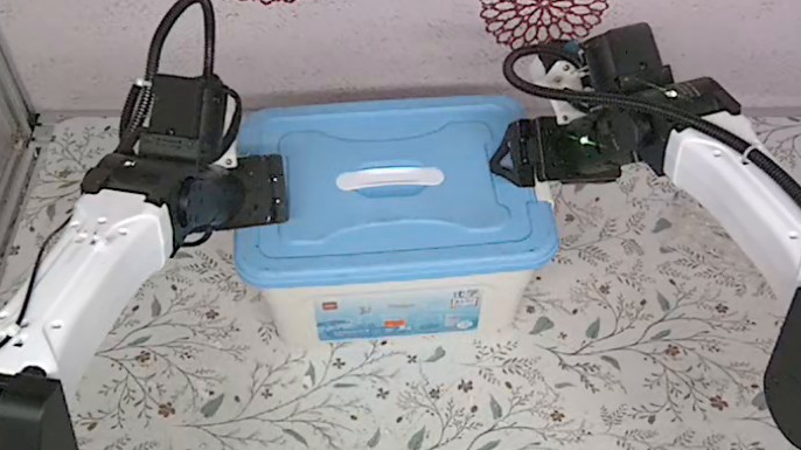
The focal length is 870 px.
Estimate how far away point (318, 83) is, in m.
1.251
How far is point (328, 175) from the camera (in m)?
0.938
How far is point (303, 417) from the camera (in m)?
0.950
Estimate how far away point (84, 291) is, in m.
0.543
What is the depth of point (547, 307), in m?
1.044
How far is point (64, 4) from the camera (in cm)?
112.9
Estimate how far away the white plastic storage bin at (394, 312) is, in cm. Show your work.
Actual size ≈ 27.1 cm
Opposite edges: (270, 321), (517, 302)
Size in the image = √((517 − 270)² + (321 − 302)²) = 248 px
Depth = focal length × actual size / size in the image = 870 × 27.1 / 248 = 95.1 cm
